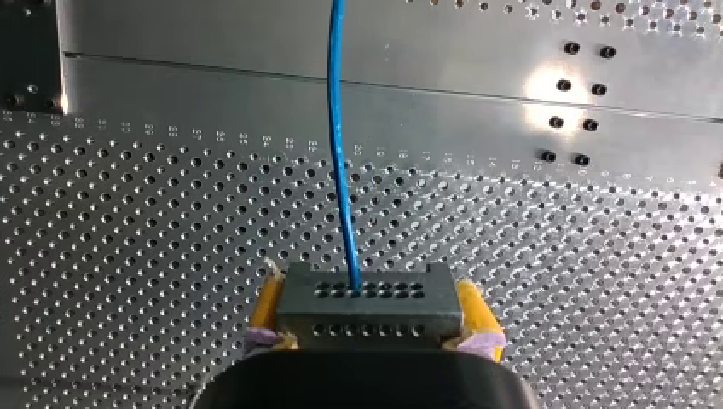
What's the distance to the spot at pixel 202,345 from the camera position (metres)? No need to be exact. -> Approximately 0.51 m.
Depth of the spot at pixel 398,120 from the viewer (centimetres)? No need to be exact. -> Approximately 44 cm.
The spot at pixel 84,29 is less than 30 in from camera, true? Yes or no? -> Yes.
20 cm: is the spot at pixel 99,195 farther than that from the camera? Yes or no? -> Yes.
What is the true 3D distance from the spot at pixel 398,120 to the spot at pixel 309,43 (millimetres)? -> Approximately 96 mm.
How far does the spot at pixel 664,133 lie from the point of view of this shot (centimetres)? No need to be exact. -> Approximately 45 cm.
